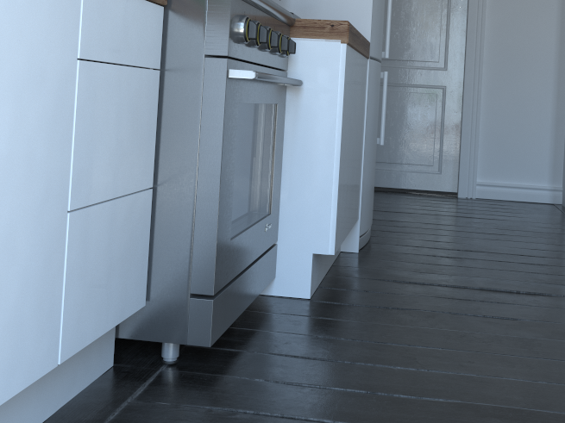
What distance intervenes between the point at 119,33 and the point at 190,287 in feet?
1.98

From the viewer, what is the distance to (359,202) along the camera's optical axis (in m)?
3.14

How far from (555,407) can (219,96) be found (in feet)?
3.24

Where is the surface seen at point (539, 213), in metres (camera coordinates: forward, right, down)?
(4.68, 1.59, 0.02)

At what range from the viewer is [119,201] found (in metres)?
1.57

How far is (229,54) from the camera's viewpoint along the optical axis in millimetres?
1690

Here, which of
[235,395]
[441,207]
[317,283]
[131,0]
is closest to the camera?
[131,0]

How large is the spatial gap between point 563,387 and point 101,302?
105 cm

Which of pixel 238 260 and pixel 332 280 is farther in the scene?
pixel 332 280

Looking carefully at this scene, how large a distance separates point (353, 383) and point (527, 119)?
3.84m

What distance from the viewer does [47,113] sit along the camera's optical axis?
124 cm

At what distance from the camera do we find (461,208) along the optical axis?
4726 mm

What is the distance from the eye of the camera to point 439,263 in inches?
121

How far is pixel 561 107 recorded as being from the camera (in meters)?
5.08

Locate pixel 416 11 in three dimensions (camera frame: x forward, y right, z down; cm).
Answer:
(523, 95, -141)

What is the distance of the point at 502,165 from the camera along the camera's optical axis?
17.1 ft

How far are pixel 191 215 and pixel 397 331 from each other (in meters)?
0.74

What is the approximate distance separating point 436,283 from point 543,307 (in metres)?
0.39

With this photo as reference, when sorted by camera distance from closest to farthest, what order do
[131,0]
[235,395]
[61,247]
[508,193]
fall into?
1. [61,247]
2. [131,0]
3. [235,395]
4. [508,193]

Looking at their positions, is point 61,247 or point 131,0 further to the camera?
point 131,0

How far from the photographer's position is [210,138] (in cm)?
172

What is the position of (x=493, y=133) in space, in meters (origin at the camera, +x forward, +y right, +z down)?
(5.19, 1.47, -0.54)
